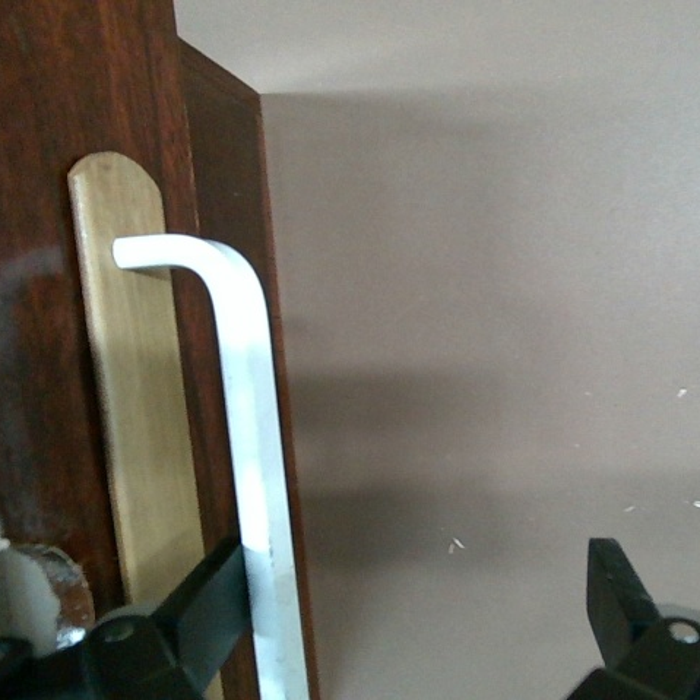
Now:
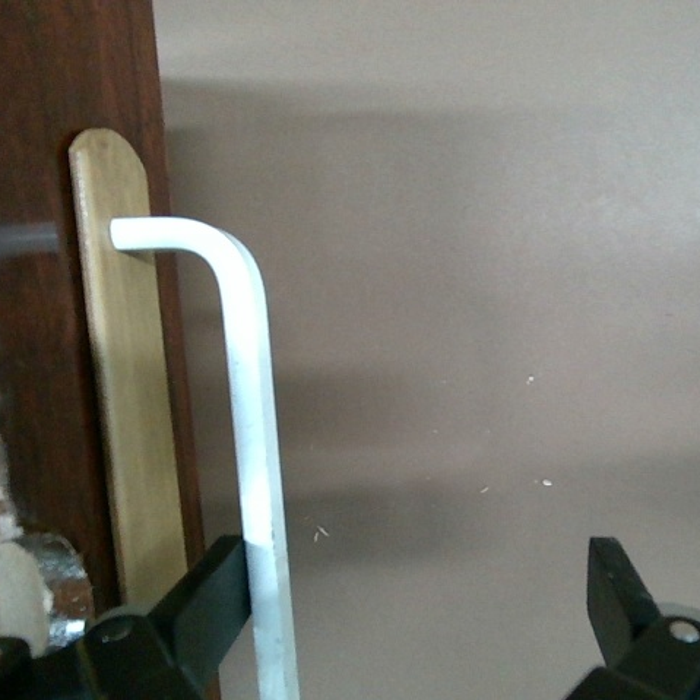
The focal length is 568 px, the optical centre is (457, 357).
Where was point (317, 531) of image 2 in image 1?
[453, 542]
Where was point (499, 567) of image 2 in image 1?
hidden
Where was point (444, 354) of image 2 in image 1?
[589, 363]
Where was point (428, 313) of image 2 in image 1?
[572, 321]
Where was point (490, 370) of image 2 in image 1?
[638, 381]
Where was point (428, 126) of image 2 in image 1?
[575, 125]
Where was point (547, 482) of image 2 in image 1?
[699, 503]
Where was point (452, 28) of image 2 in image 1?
[602, 20]
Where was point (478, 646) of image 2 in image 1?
hidden
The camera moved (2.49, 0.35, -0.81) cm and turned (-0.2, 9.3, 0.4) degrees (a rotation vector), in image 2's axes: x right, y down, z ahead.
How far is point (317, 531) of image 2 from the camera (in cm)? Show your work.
In image 1: (453, 542)
Lens distortion: small
Corrected for the turn = (453, 542) rotated by (0.2, -9.3, -0.4) degrees = (361, 543)
Parallax in x = 361 − 317 = 44 px
Pixels from centre = 361 − 457 = -96 px
Depth = (focal length × move right − pixels from centre × move ahead) ÷ parallax = (568 × 2.49 − (-96) × (-0.81)) ÷ 44 = (1414.32 − 77.76) ÷ 44 = 1336.56 ÷ 44 = 30.4 cm
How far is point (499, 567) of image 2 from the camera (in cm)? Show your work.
In image 1: hidden, so can't triangulate
Estimated depth ≈ 30.0 cm
